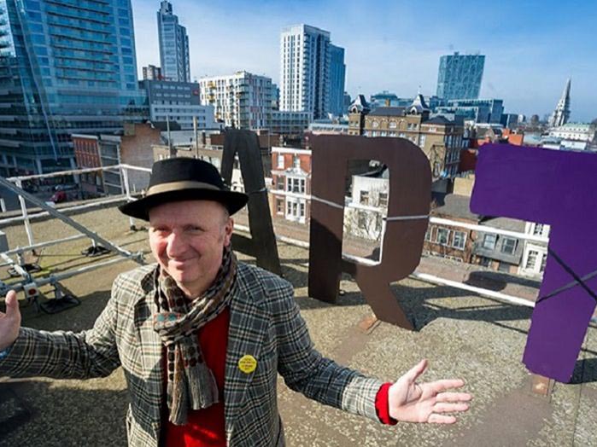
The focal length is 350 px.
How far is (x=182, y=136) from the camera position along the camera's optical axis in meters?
47.8

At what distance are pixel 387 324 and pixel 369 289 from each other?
0.45 meters

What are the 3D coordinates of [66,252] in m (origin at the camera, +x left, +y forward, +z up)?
(4.03, 5.94, -0.51)

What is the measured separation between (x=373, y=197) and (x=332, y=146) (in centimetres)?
2284

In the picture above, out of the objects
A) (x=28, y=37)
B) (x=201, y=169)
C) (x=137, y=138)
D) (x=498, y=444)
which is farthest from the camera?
(x=28, y=37)

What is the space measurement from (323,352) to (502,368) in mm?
1743

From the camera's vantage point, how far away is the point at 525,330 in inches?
159

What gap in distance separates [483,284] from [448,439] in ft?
8.42

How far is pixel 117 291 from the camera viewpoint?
1776mm

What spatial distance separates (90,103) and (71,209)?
70308mm

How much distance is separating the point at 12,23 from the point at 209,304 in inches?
3090

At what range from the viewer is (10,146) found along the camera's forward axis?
59580mm

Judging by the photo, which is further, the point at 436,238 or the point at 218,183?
the point at 436,238

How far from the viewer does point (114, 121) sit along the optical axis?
67099mm

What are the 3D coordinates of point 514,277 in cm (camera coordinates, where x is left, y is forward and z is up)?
(-299, 494, -75)

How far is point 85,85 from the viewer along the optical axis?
62702 millimetres

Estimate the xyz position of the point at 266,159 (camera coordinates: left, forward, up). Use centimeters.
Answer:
(363, 3841, 710)

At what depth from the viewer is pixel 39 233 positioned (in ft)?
21.9

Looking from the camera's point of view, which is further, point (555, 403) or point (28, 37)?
point (28, 37)

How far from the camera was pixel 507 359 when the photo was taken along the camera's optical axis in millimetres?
3589

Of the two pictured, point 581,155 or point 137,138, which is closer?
point 581,155

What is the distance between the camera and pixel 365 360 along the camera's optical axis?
11.6ft

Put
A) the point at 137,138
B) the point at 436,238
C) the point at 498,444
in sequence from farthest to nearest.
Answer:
1. the point at 137,138
2. the point at 436,238
3. the point at 498,444
